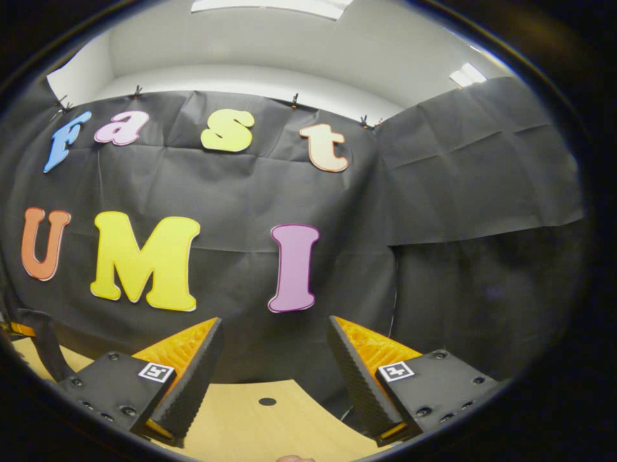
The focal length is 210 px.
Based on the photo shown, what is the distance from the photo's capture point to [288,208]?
777mm

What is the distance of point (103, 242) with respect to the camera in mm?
448

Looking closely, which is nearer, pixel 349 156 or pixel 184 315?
pixel 184 315

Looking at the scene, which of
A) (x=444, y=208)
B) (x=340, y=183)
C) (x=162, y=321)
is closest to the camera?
(x=162, y=321)

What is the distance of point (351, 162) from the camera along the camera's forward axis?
95.9 centimetres

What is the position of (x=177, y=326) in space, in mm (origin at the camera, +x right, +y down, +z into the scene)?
(-423, 367, 513)

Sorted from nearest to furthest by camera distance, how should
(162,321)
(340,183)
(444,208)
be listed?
1. (162,321)
2. (444,208)
3. (340,183)

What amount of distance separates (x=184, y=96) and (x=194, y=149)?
0.435m

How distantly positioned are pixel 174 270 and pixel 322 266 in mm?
532

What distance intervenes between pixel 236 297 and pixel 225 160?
59.2 cm

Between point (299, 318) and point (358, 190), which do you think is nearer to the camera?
point (299, 318)

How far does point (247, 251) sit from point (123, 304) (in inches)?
20.05

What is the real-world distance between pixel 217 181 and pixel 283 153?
1.106 feet

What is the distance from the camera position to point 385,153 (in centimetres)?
99.8

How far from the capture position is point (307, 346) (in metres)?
0.703

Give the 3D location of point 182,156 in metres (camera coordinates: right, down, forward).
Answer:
(-0.476, -0.337, 0.645)

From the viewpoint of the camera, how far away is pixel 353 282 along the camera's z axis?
0.817 meters

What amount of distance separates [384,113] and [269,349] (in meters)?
2.572

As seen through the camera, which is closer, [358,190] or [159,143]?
[159,143]

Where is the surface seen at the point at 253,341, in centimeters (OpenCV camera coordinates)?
(-18.3, 45.7, 62.9)

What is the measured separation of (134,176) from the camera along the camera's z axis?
0.538 meters

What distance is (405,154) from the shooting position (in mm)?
875

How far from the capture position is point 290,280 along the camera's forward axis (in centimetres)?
70.4
